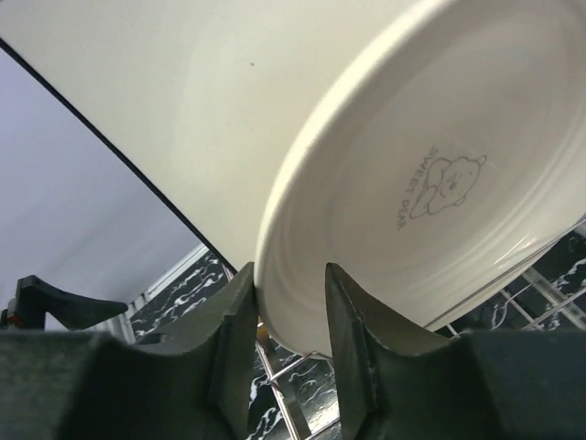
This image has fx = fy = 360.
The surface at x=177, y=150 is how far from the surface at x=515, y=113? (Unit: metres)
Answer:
Around 0.145 m.
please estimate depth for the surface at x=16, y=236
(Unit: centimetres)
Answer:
It's 65.5 cm away.
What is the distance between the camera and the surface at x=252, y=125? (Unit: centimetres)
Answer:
14.3 cm.
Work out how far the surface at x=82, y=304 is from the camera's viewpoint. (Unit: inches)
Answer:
Roughly 18.1 in from the viewpoint.
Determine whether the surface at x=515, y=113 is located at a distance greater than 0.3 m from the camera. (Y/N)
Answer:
N.
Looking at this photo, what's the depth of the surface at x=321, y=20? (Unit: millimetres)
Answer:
Roughly 130 mm.
